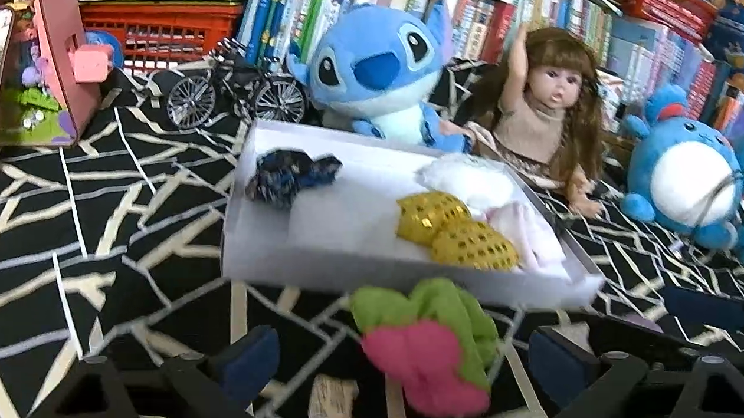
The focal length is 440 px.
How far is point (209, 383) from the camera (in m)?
0.078
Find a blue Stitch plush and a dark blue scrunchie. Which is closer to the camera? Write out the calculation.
Blue Stitch plush: at (373, 71), depth ≈ 43.4 cm
Dark blue scrunchie: at (290, 175), depth ≈ 30.3 cm
Depths: 30.3 < 43.4
Answer: dark blue scrunchie
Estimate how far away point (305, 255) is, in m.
0.272
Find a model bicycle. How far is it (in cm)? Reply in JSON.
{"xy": [233, 89], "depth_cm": 48.0}
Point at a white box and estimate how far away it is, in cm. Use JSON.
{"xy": [385, 273], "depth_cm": 29.3}
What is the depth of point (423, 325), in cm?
20.3
